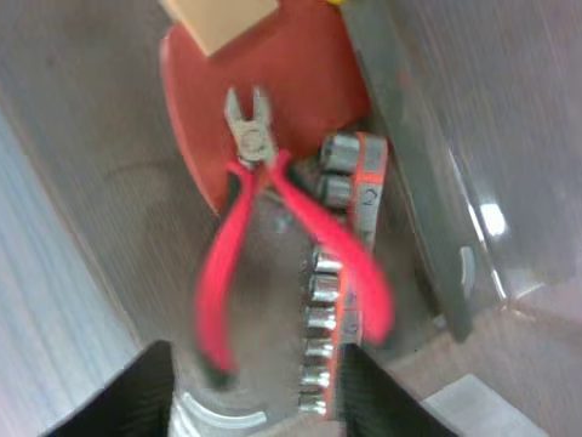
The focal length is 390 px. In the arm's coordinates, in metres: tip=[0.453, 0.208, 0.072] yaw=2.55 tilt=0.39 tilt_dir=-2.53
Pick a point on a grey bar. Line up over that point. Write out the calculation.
Grey bar: at (411, 171)
Where the gripper would land: (229, 285)
Offset right in the image ~ 0.083 m
Offset up in the image ~ 0.051 m
Image right, in the arm's axes = (cos(yaw), sin(yaw)) = (cos(2.55), sin(2.55)) = (-0.830, 0.558)
Image up, in the arm's axes = (-sin(yaw), cos(yaw)) = (-0.558, -0.830)
Move = offset right * image right + offset up * image up = 0.083 * (-0.830, 0.558) + 0.051 * (-0.558, -0.830) = (-0.097, 0.004) m
Goal = tip + move = (0.453, 0.208) + (-0.097, 0.004) = (0.356, 0.212) m
Length of the move = sqrt((-0.097)**2 + 0.004**2) = 0.097 m
Lined up to begin with (within 0.02 m)? 0.097 >= 0.02, so no
